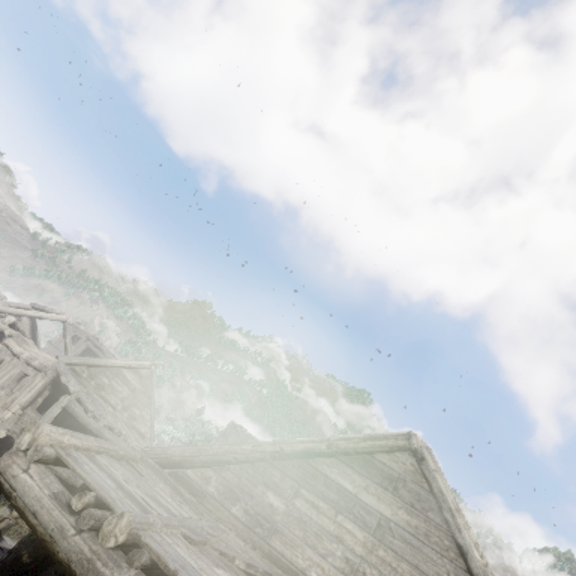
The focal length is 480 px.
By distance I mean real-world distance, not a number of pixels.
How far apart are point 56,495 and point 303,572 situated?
12.5 feet

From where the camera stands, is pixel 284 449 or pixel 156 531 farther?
pixel 284 449

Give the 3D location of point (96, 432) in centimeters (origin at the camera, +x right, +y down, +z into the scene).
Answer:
(-858, 666, 2207)

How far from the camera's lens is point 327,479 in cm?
817

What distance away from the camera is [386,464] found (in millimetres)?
8046

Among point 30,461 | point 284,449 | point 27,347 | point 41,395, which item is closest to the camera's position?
point 30,461

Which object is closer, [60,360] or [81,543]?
[81,543]

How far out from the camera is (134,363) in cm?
2571

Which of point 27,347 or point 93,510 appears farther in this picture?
point 27,347

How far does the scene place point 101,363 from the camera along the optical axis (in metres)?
24.2

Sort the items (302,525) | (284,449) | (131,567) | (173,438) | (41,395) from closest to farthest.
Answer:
1. (131,567)
2. (302,525)
3. (284,449)
4. (41,395)
5. (173,438)

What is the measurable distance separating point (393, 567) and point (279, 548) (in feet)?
6.04

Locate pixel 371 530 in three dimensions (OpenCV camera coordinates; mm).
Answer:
(1338, 3887, 7461)

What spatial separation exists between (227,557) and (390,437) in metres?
3.26

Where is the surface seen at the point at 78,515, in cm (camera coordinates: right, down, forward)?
(-280, 310, 657)

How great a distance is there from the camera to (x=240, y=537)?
26.2 feet

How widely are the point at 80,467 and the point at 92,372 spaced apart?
1839 cm

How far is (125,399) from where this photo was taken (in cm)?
2596

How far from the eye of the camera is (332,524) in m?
7.69

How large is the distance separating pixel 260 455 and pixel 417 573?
3.24 meters

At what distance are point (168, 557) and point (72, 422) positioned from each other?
2006 cm

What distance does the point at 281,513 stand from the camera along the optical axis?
8.03 metres

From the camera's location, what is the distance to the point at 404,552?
7124 millimetres
